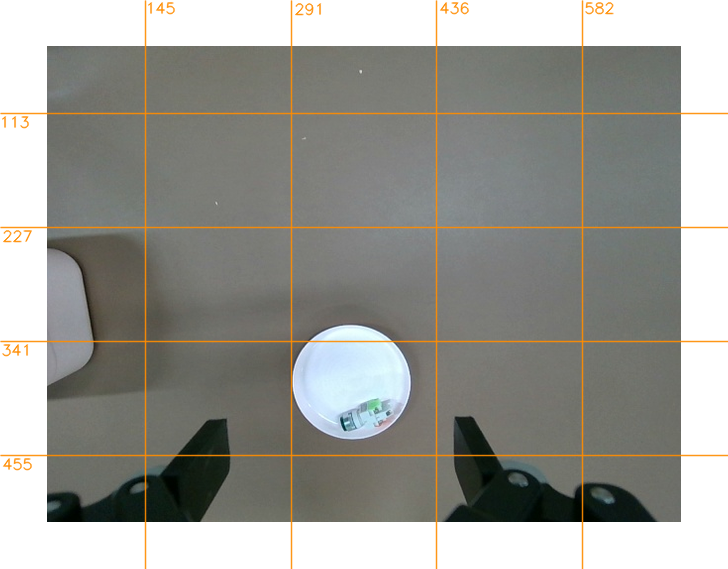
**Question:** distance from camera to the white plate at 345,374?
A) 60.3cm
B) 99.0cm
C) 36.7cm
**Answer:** A

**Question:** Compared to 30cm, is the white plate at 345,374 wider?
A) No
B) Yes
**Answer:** A

